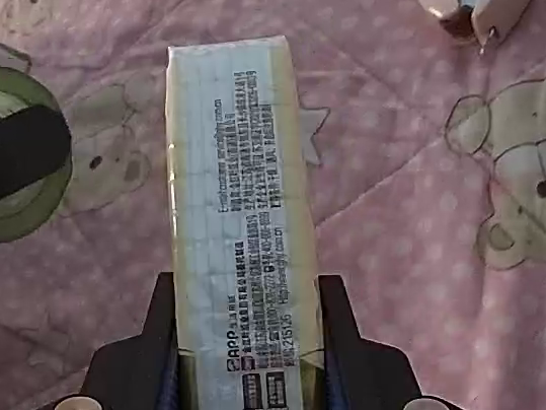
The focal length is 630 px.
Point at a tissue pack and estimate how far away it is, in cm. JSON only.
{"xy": [242, 230], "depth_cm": 10.3}
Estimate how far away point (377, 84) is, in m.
0.201
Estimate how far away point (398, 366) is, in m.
0.094
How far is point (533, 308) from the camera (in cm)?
14.9
